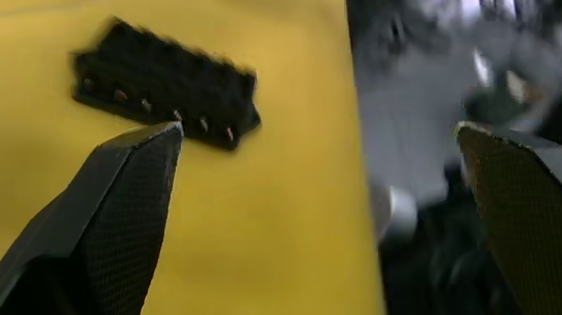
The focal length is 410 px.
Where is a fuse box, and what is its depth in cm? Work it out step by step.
Location: (166, 83)
Edges: (77, 52), (260, 119)
Size in pixels = √((260 − 77)² + (119 − 52)²) = 195 px
True size ≈ 10.2 cm
Distance from the camera = focal length × true size / size in pixels = 410 × 10.2 / 195 = 21.4 cm
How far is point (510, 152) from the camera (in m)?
0.080
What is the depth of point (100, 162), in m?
0.071
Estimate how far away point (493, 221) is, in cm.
8.5
